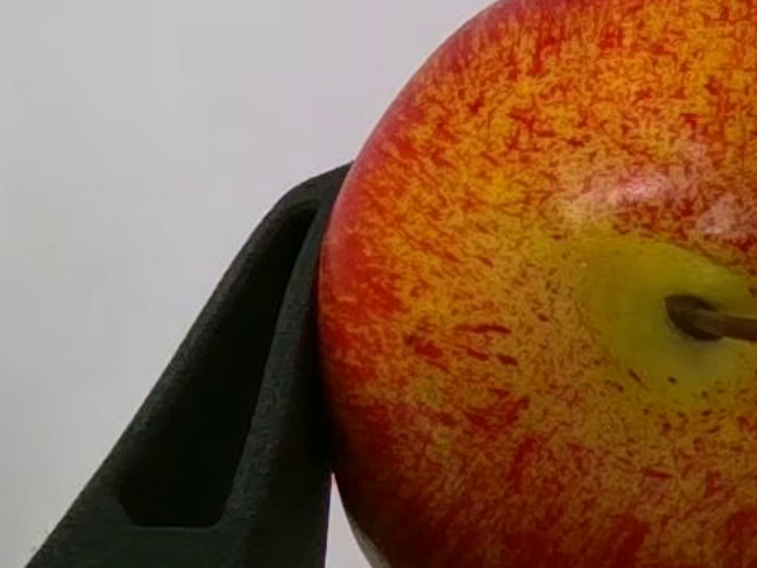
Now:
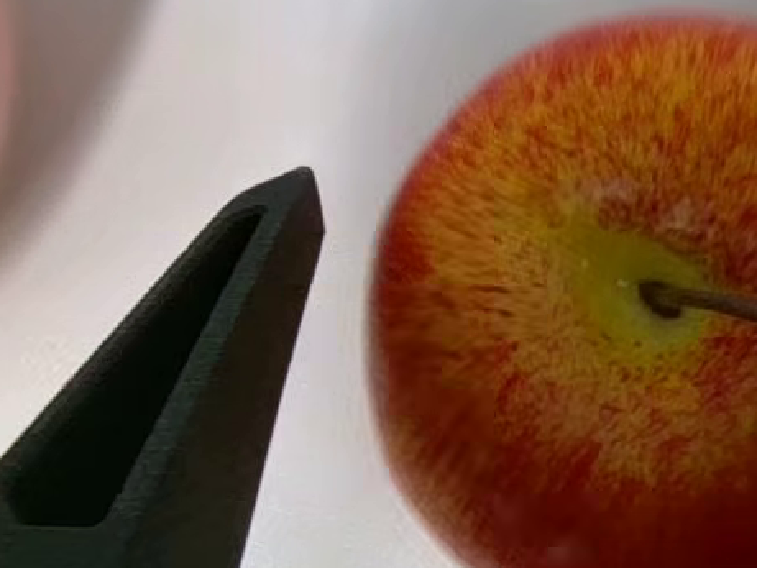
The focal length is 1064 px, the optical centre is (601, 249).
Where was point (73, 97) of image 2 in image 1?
out of view
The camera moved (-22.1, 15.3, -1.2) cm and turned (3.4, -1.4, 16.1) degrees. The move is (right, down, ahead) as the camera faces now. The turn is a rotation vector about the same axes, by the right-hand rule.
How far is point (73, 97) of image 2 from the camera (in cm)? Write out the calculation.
In image 1: out of view, so can't triangulate
Depth by eye ≈ 23.6 cm
